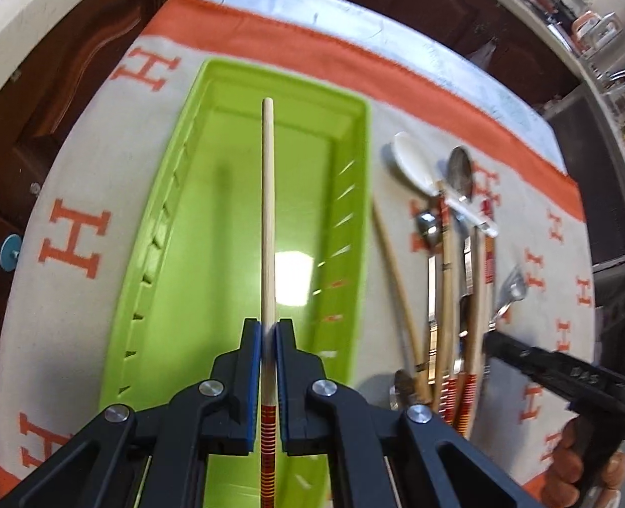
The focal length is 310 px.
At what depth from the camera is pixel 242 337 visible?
0.106m

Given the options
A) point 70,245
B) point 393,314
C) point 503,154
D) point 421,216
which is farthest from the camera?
point 503,154

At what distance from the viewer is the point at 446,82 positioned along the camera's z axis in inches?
12.96

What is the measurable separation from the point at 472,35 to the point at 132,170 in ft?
3.204

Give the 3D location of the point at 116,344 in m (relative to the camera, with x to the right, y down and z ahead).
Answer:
(-0.085, 0.041, 0.115)

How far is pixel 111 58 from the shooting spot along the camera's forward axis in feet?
0.835

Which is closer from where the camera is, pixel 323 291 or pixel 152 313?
pixel 152 313

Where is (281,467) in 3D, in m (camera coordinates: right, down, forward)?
(-0.014, 0.131, 0.160)

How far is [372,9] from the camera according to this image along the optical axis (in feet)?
2.162

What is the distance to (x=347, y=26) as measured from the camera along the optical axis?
298mm

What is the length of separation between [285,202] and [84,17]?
26.0 cm

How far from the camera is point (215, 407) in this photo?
2.80 inches

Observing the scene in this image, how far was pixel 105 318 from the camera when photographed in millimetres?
148

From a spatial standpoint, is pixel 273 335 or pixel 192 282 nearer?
pixel 273 335

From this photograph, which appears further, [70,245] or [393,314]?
[393,314]

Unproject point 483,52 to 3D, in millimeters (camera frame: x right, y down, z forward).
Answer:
(556, -604, 707)

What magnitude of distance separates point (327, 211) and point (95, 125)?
17.6 cm

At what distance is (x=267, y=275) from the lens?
0.414 ft

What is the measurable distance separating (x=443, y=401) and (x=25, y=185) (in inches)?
15.42

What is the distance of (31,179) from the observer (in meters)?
0.194

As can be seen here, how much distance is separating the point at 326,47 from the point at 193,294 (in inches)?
10.21

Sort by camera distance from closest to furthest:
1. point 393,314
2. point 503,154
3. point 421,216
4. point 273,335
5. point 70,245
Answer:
point 273,335 → point 70,245 → point 393,314 → point 421,216 → point 503,154

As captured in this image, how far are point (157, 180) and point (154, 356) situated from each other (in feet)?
0.316
